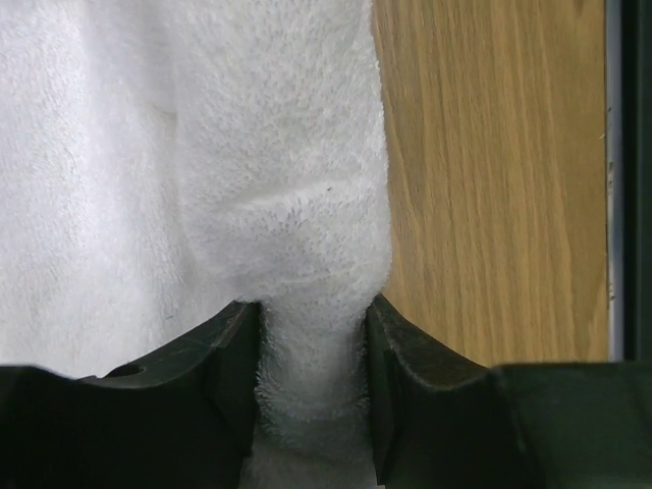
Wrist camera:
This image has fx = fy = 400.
> What's nearer the camera in this picture, the surface at x=529, y=261 or the surface at x=304, y=47?
The surface at x=304, y=47
> From the camera's point of view, is the surface at x=220, y=328 more than 0.07 m away?
Yes
> Now determine: the surface at x=68, y=349 or the surface at x=633, y=151, which is farther from the camera?
The surface at x=633, y=151
> Next, the distance between the surface at x=529, y=261 and the surface at x=344, y=316. Roughly is fine.
0.13 m
> the depth at the surface at x=35, y=63? Roughly is fine.
0.14 m
> Estimate the distance between the camera and the surface at x=344, y=316. Roughly is fine.
0.11 m
